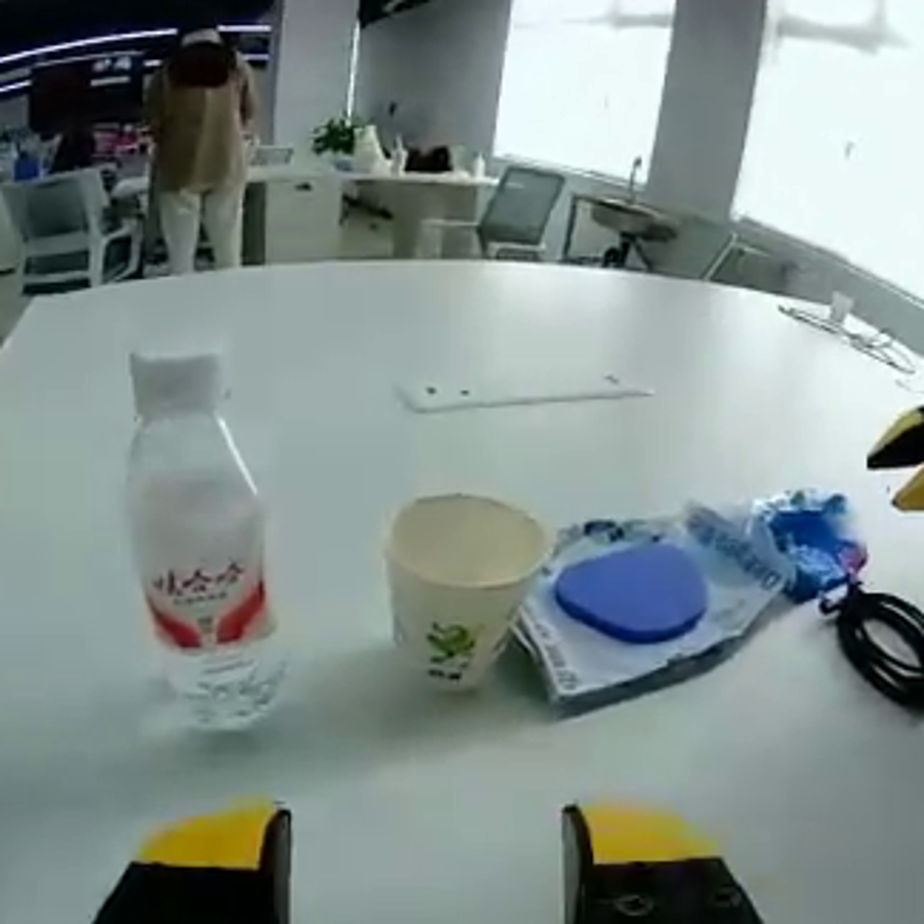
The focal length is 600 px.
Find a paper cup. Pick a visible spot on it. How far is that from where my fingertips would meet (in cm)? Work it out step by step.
Where the fingertips would meet: pixel (417, 780), depth ≈ 12.4 cm
Paper cup: pixel (463, 554), depth ≈ 29.3 cm
Forward = object depth − fingertip depth = 29.3 − 12.4 = 16.9 cm
Right of the fingertips ≈ 1.9 cm
Down from the fingertips ≈ -4.7 cm
Total distance = √(forward² + right² + down²) = √(16.9² + 1.9² + (-4.7)²) = 17.6 cm
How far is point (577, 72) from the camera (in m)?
2.963
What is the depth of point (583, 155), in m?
3.196
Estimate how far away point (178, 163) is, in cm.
198.5
